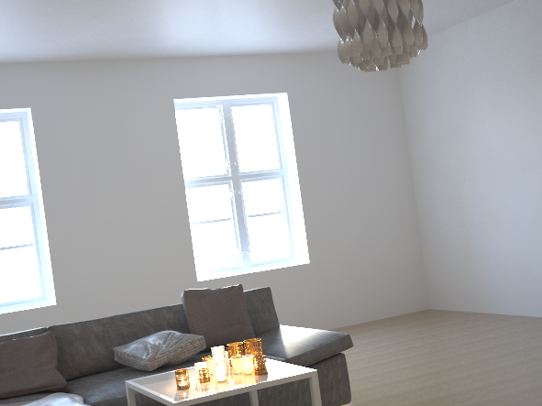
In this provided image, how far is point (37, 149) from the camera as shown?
6978mm

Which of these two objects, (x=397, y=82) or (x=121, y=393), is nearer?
(x=121, y=393)

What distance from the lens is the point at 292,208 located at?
8263 millimetres

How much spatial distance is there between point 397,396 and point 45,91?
404 centimetres

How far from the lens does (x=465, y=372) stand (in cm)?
544

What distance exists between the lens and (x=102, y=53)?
7.02 metres

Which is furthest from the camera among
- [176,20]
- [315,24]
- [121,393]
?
[315,24]

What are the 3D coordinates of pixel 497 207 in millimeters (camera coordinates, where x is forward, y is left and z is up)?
(7593, -2104, -43)

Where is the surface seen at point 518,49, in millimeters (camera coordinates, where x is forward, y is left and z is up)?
(7145, -2158, 1335)

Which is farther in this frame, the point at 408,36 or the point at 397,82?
the point at 397,82

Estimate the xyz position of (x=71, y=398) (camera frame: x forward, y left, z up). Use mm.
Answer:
(3950, 978, -955)

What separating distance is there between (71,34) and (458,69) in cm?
371

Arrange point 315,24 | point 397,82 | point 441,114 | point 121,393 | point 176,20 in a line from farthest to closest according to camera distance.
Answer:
point 397,82 > point 441,114 > point 315,24 > point 176,20 > point 121,393

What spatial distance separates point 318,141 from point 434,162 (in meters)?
1.21

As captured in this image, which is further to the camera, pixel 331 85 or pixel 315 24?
pixel 331 85

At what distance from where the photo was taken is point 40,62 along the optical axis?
7047 mm

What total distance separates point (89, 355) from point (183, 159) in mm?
3381

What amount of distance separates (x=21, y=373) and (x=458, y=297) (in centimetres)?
503

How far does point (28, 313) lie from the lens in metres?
6.84

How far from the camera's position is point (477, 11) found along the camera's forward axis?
7.36m

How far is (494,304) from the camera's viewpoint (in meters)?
7.77

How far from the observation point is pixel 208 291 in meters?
5.04

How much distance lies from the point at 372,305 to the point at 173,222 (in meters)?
2.31
